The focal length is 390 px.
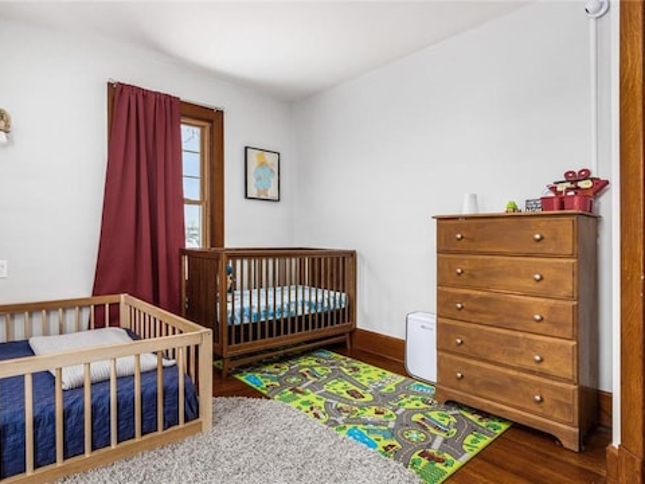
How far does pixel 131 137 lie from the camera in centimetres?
275

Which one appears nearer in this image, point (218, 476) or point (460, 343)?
point (218, 476)

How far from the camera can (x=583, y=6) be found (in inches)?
87.3

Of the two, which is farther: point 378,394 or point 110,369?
point 378,394

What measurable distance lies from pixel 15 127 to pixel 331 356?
272 cm

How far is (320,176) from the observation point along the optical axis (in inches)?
147

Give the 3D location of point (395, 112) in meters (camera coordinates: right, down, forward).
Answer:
(0.57, -1.02, 3.14)

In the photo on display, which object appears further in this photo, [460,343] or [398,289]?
[398,289]

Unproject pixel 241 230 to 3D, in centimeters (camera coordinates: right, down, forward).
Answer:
(-76, -11, 360)

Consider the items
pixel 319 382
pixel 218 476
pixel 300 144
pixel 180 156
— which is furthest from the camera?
pixel 300 144

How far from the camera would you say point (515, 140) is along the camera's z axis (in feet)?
8.20

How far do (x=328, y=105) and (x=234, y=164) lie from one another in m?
1.03

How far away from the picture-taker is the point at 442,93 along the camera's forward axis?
286 cm

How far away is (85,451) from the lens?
1525 mm

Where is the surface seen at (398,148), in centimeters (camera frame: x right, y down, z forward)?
(58, -73, 313)

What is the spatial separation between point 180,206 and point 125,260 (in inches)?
23.4

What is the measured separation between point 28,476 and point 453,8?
123 inches

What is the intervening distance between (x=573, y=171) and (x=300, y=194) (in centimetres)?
234

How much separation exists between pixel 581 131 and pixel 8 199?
3.39 meters

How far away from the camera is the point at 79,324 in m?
2.55

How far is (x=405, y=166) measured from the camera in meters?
3.08

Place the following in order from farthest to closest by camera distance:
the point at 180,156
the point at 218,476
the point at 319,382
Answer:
1. the point at 180,156
2. the point at 319,382
3. the point at 218,476

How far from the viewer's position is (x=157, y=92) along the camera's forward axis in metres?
2.96
